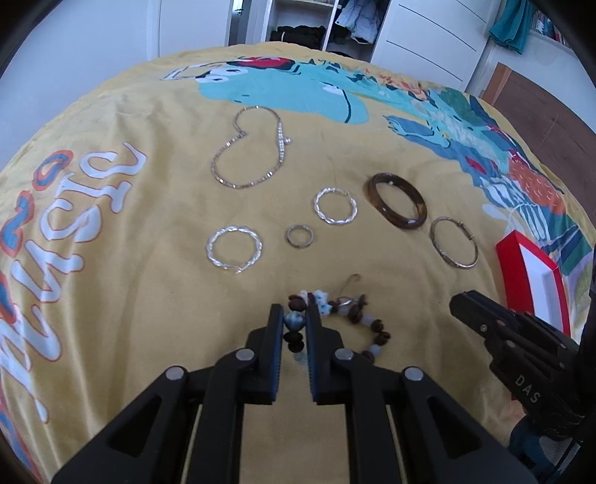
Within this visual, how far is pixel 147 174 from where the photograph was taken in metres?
0.179

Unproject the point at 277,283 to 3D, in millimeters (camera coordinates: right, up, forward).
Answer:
(-11, -21, 147)

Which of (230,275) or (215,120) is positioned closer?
(230,275)

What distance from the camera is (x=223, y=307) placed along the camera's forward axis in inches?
5.16

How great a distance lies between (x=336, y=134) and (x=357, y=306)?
22.5 centimetres

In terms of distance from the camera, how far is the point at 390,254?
0.179m

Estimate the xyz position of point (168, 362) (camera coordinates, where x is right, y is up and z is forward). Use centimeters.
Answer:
(-7.1, -6.3, 10.3)

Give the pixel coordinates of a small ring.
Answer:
(299, 235)

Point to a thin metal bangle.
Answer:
(453, 242)

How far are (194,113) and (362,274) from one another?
0.964 feet

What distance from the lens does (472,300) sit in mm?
126

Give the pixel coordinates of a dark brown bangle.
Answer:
(397, 205)

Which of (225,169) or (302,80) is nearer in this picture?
(225,169)

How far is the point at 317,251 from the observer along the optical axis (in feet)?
0.550

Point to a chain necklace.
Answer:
(246, 149)

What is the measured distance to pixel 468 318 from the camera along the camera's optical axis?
12.3 centimetres

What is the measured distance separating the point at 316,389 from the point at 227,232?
12.8 centimetres

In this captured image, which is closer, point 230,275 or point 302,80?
point 230,275

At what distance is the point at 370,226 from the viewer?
192mm

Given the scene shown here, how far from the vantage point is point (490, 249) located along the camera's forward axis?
21.1 centimetres

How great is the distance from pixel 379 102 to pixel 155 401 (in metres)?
0.568
